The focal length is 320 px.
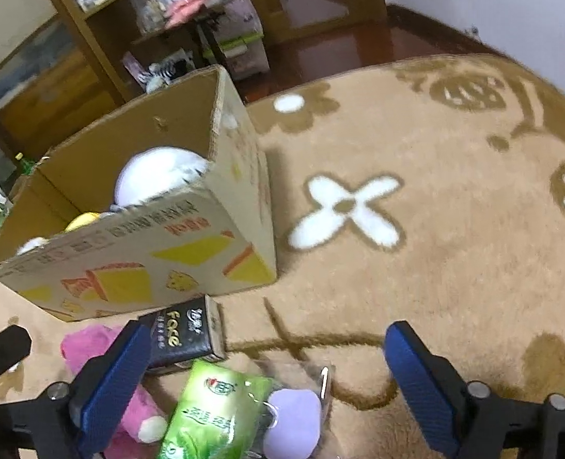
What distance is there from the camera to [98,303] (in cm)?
23.7

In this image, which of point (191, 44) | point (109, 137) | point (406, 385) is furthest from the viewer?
point (191, 44)

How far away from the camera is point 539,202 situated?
18.7 centimetres

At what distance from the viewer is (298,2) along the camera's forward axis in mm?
1705

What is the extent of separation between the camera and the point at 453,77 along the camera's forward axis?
0.31m

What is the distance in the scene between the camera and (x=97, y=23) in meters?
0.93

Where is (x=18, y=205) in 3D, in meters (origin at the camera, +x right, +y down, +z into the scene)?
(-0.270, -0.027, 0.245)

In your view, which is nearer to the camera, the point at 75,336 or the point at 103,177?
the point at 75,336

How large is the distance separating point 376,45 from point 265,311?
1670 mm

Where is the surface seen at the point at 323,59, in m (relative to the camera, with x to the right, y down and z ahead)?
(0.213, -0.865, 1.447)

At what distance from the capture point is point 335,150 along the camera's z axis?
28.6cm

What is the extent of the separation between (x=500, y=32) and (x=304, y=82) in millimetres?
926

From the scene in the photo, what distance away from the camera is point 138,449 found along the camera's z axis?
15.4 centimetres

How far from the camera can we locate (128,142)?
0.914 ft

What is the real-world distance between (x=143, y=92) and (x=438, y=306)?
142.4 centimetres

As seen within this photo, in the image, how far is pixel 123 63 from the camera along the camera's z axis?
113.5cm

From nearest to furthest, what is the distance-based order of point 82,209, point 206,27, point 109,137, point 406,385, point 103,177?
1. point 406,385
2. point 109,137
3. point 103,177
4. point 82,209
5. point 206,27

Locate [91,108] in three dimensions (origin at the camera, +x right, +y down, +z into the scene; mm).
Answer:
(-864, -562, 1187)

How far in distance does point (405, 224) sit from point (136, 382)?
0.637 ft

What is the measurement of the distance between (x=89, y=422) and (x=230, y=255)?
145 millimetres

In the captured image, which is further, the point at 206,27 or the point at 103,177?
the point at 206,27

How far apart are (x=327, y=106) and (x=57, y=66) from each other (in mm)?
1366

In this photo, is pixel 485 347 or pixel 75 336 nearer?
pixel 485 347
